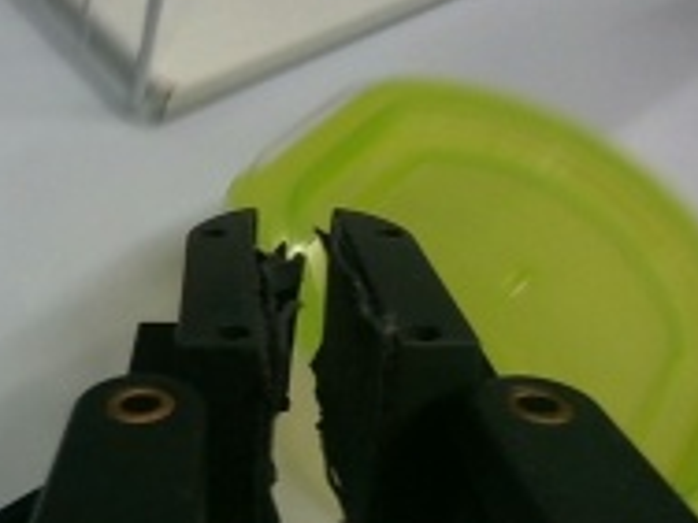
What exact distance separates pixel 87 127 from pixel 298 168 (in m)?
0.098

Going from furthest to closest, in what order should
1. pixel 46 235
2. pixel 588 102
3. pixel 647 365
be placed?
pixel 588 102 > pixel 46 235 > pixel 647 365

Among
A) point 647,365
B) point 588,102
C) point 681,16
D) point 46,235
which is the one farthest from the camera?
point 681,16

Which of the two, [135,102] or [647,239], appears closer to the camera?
[647,239]

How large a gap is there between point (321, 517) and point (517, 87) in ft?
0.614

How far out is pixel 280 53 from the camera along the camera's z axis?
0.858 feet

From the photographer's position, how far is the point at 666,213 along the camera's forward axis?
18.6 centimetres

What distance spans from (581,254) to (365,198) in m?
0.046

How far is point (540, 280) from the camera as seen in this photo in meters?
0.174

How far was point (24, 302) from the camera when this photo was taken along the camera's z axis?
18.9 centimetres

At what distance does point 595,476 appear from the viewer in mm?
67

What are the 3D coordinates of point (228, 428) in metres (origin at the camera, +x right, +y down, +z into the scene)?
(-0.012, 0.016, 0.077)

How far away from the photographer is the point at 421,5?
313mm

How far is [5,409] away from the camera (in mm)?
172

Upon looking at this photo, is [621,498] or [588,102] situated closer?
[621,498]

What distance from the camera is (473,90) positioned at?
0.191m

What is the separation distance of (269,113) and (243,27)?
1.16 inches

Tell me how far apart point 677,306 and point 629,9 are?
234 mm

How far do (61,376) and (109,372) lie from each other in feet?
0.037

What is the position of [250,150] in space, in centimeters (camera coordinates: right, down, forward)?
(-3.1, -3.4, 24.5)

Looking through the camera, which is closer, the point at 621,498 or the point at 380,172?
the point at 621,498

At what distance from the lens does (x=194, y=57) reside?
0.243 meters

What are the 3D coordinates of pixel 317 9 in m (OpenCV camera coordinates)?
(-0.012, -0.087, 0.278)
